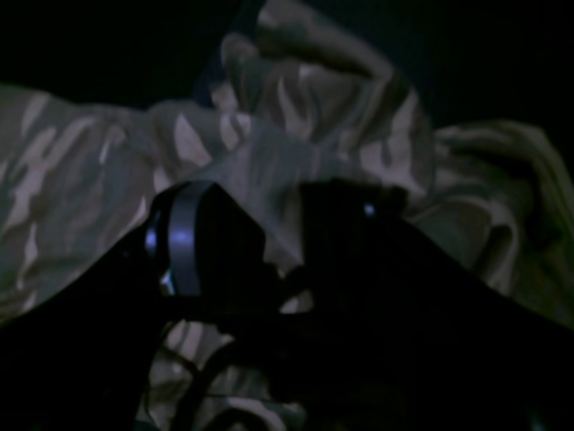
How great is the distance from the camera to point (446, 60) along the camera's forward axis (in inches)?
9.27

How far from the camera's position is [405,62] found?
0.764ft

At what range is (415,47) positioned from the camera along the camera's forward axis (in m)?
0.23

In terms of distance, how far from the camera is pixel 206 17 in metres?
0.24

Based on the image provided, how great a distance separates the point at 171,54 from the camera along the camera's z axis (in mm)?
241

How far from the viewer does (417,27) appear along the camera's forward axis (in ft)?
0.78

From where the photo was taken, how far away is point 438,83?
9.18 inches

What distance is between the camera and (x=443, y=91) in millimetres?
233
